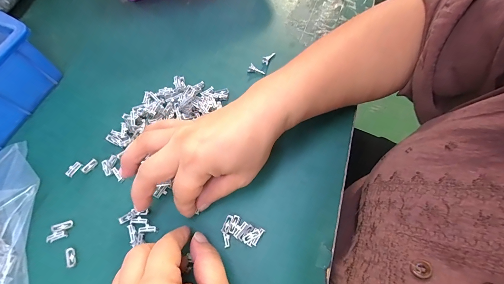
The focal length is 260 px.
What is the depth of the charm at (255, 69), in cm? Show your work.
Opposite edges: (248, 66), (264, 75)
True span: about 2.2 cm
Span in pixels = sqrt((264 - 248)^2 + (75 - 66)^2) = 18 px
Depth = focal length * true span / span in pixels = 260 * 2.2 / 18 = 31.8 cm
